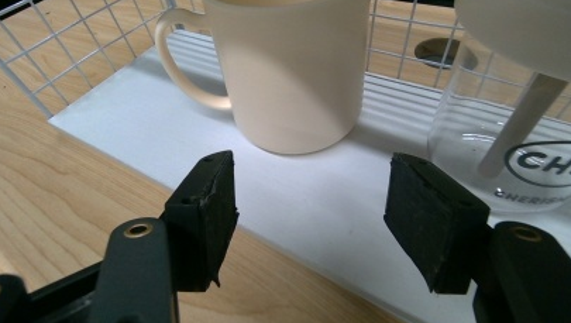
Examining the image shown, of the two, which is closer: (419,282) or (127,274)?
(127,274)

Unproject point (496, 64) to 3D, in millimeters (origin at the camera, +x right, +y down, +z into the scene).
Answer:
(71, -33, 102)

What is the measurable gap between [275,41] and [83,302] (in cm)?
11.4

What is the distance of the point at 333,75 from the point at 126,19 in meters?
0.35

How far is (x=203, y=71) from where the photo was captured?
0.26 meters

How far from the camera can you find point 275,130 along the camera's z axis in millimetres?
175

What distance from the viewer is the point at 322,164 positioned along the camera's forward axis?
0.18 meters

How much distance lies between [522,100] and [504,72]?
0.037 feet

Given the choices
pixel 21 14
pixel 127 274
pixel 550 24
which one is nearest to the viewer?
pixel 127 274

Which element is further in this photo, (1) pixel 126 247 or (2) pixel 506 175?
(2) pixel 506 175

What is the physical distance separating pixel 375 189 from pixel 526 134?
0.247 ft

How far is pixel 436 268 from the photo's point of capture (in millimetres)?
79

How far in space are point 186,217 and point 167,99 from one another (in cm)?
19.8

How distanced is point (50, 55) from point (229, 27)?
32.7 centimetres

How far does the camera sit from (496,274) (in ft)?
0.21

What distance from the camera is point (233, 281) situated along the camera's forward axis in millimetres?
163

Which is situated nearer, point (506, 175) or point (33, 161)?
point (506, 175)

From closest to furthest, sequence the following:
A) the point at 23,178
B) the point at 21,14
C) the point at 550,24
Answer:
1. the point at 550,24
2. the point at 23,178
3. the point at 21,14

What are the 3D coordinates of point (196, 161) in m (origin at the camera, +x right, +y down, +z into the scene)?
(-0.057, 0.000, 0.198)

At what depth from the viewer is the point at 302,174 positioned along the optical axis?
18.2 cm

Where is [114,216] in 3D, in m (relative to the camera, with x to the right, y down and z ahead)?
(-0.111, 0.036, 0.198)

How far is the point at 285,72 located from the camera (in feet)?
0.47

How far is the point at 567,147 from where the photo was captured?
10.4 centimetres
